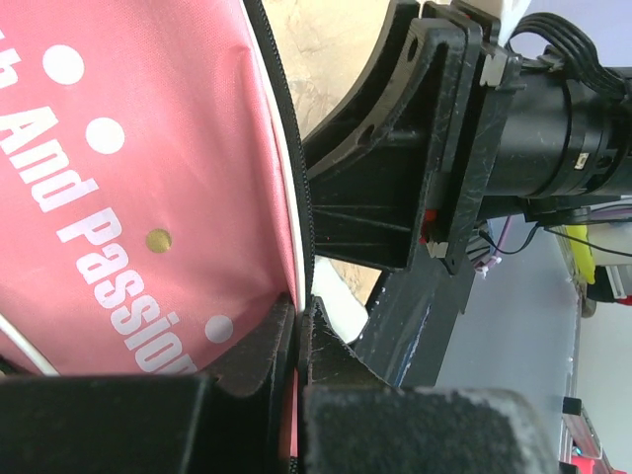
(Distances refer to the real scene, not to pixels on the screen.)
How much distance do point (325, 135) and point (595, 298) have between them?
1.480 meters

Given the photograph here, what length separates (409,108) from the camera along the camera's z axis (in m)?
0.136

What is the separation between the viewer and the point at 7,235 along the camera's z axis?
0.366 ft

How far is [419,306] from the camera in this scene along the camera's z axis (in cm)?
35.7

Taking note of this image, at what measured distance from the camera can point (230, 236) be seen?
0.128 m

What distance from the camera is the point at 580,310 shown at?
829 millimetres

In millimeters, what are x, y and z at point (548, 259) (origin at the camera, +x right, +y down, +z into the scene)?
(413, 35, 697)

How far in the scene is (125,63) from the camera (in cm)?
11.6

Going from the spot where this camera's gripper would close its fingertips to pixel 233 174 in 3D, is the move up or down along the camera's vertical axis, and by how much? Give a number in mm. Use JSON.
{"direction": "up", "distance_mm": 46}

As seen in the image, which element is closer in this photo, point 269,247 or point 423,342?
point 269,247

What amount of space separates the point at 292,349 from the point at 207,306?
0.143ft

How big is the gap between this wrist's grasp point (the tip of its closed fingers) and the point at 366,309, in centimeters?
16.9

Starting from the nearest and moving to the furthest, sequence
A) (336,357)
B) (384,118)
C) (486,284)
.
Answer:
(336,357)
(384,118)
(486,284)

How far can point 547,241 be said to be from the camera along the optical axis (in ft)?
2.337

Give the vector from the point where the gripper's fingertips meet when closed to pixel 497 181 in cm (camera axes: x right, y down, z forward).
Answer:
(8.2, -4.9, 1.3)

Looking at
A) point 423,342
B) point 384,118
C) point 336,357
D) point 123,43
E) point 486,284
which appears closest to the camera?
point 336,357

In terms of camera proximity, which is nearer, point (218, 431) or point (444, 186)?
point (218, 431)

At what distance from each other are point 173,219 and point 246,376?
0.234ft

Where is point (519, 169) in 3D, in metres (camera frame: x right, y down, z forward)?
(0.081, -0.029, 0.156)

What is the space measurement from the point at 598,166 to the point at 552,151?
2.3cm

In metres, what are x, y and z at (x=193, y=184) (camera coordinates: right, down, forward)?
(-0.042, -0.018, 0.126)

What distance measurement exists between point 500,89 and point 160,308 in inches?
5.23

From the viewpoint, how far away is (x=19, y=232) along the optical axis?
0.113 meters

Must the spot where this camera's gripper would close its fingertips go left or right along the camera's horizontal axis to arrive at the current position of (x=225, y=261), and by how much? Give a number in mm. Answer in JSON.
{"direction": "left", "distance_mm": 24}

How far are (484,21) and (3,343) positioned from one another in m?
0.184

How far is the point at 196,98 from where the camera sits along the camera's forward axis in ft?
0.391
